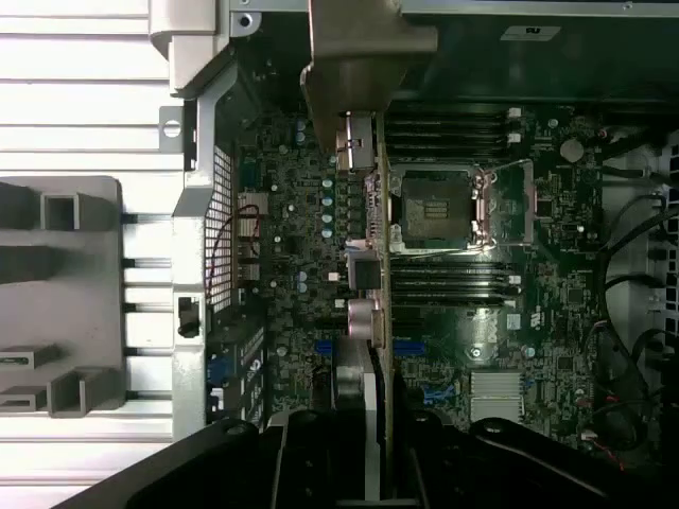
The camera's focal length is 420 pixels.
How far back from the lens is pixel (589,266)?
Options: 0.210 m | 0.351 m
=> 0.351 m
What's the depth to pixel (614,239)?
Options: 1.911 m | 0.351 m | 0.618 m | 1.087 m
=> 0.351 m
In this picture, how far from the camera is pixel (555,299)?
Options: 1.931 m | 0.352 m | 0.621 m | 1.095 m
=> 0.352 m
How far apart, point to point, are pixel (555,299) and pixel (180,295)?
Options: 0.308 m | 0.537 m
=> 0.308 m
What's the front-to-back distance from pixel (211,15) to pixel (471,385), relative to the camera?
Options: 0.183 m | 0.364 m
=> 0.183 m
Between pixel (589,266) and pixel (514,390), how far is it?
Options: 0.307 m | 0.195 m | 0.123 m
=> 0.123 m
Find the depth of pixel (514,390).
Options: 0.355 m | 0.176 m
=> 0.355 m
